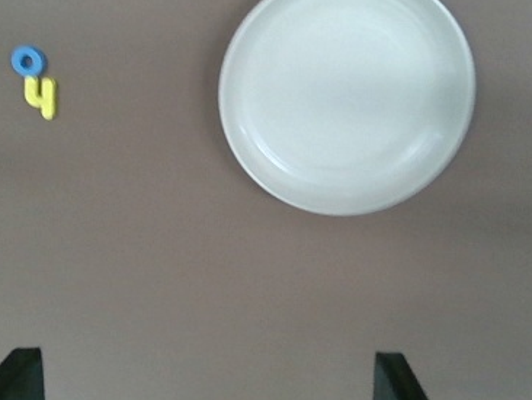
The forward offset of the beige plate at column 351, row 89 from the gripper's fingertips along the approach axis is 306 mm.
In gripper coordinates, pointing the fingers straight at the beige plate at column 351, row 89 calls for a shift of 95 mm to the right and 82 mm up.
